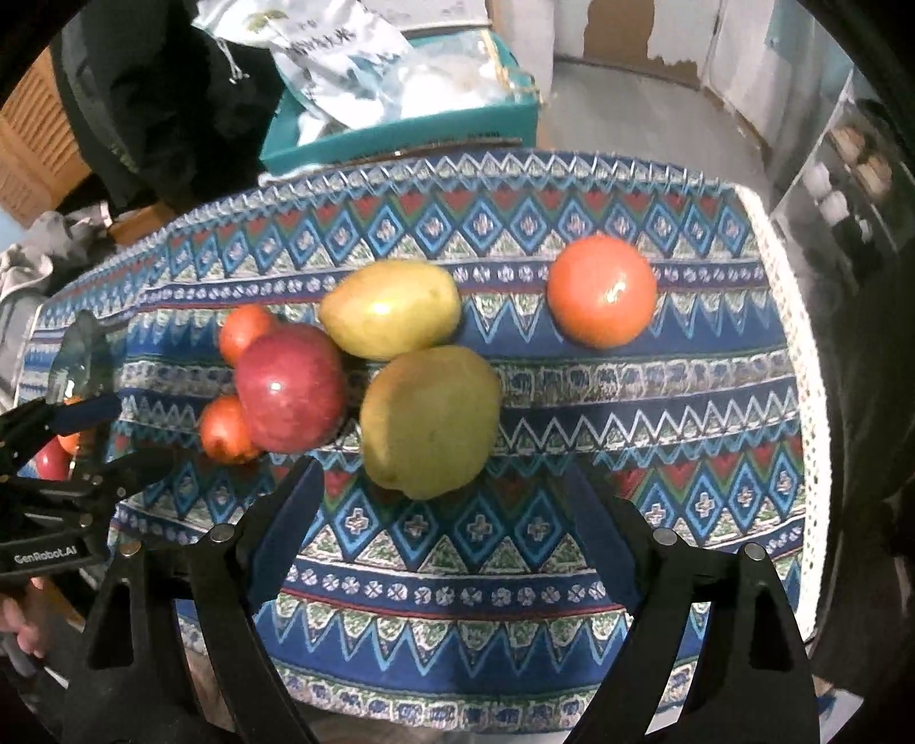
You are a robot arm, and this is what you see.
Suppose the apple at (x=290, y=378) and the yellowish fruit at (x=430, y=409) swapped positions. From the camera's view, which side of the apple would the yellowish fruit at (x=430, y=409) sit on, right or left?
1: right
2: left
2: left
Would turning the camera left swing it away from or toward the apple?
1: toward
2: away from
1: toward
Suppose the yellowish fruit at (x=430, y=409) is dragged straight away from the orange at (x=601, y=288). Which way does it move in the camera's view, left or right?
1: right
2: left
2: left
